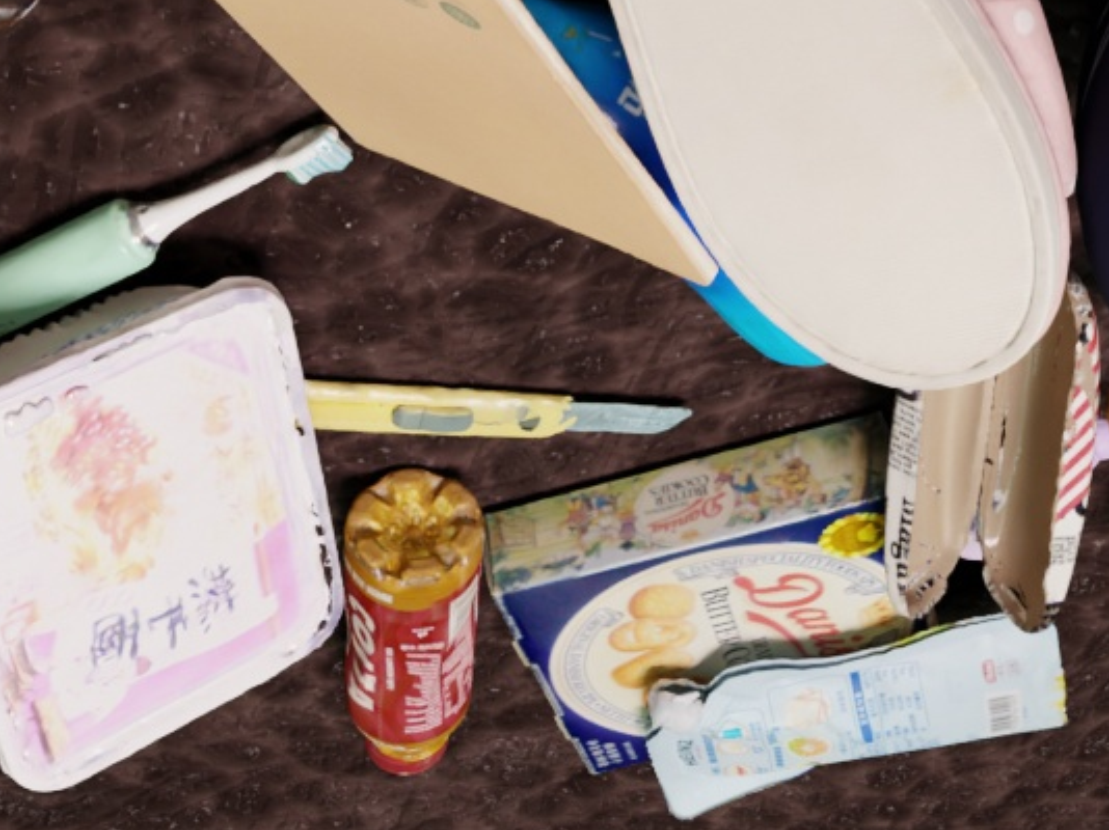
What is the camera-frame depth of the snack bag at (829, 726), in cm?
86.4
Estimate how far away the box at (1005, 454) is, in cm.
75.6
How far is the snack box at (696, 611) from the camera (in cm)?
86.3
